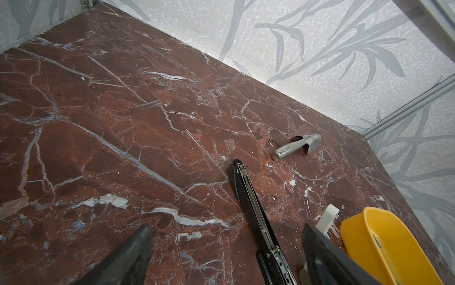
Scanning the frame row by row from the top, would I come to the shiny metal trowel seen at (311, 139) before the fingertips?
Yes.
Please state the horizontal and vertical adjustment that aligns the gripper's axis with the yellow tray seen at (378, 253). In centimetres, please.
Aligning the claw with the yellow tray seen at (378, 253) in the gripper's own frame takes 25.4 cm to the right and 18.6 cm down.
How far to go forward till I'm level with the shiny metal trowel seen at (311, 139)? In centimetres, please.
35.3 cm along the approach axis.
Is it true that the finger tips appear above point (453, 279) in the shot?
Yes.
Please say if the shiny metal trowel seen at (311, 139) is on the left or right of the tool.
Easy: right.
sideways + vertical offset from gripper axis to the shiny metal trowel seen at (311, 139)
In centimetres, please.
It's 25.2 cm to the right and 11.3 cm down.
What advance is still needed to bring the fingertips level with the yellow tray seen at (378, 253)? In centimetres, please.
9.5 cm along the approach axis.
